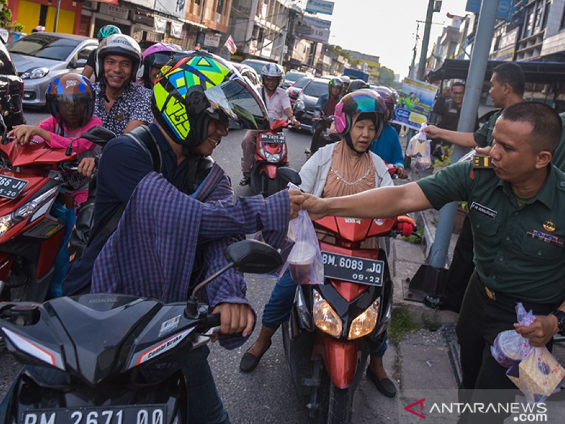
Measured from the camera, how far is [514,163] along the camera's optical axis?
8.29 feet

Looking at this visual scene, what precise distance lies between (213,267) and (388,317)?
1.30m

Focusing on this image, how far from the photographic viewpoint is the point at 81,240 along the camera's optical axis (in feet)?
11.6

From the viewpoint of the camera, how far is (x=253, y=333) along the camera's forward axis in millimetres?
4485

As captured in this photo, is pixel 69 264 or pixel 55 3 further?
pixel 55 3

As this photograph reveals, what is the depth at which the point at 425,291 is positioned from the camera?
5.29 metres

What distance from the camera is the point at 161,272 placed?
2163mm

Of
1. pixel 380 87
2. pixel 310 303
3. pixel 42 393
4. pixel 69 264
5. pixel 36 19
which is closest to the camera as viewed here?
pixel 42 393

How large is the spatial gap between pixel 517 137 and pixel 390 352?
2.52 metres

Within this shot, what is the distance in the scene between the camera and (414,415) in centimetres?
366

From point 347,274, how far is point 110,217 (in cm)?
131

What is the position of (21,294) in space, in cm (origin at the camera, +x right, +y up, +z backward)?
(-164, -52, -365)

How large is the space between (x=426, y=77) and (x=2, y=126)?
19.7 metres

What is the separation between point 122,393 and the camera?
1.80m

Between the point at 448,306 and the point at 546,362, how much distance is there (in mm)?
2379

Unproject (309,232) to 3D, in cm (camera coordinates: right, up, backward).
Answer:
(13, -10, -280)

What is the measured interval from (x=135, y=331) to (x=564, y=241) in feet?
6.33

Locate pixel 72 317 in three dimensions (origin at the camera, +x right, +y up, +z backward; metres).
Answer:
(-0.64, -0.32, -1.76)

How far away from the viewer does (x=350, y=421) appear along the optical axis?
3236 mm

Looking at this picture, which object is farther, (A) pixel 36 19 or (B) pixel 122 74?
(A) pixel 36 19

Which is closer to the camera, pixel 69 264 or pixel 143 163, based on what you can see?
pixel 143 163

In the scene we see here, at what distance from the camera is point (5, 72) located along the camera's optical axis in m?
6.57

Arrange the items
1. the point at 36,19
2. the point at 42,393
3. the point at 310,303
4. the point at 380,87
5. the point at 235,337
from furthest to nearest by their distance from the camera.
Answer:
the point at 36,19, the point at 380,87, the point at 310,303, the point at 235,337, the point at 42,393
